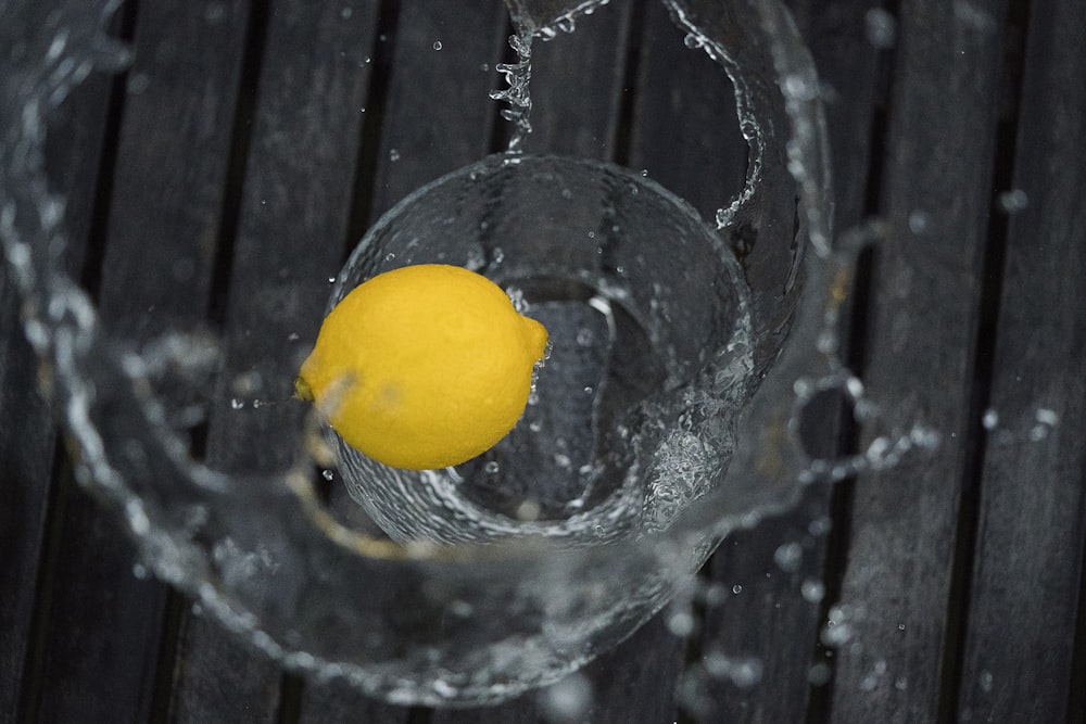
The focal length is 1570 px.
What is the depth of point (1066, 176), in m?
0.67
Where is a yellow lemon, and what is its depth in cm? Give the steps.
Location: (422, 366)
Endpoints: (294, 388), (546, 340)
Span in pixels = sqrt((546 - 294)^2 + (388 - 340)^2) = 257 px
True span ≈ 8.3 cm
Distance from the camera = focal length * true span / span in pixels = 1570 * 8.3 / 257 = 50.7 cm
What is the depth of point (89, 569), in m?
0.65
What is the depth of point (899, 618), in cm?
65.3
